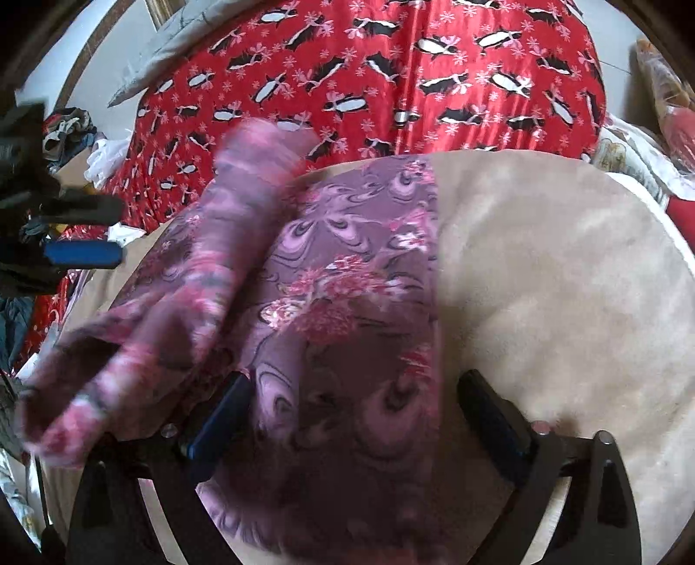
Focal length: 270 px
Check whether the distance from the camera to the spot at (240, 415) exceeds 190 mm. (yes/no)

no

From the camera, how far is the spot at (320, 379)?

From the lens, the spot at (320, 379) is about 105 mm away.

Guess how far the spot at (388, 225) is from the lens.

The estimated depth of the spot at (388, 225) from the camera is 161 mm.

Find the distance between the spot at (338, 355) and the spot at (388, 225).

The spot at (338, 355) and the spot at (388, 225) sit about 90 mm from each other.

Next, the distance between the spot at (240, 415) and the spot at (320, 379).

A straight line from the spot at (240, 415) to the spot at (320, 379) would be 38 mm long.

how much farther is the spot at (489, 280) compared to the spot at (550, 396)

Subtracting the depth of the spot at (550, 396) from that of the spot at (489, 280) gives 46 mm.

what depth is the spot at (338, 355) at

The photo places the spot at (338, 355) at a depth of 109 mm.

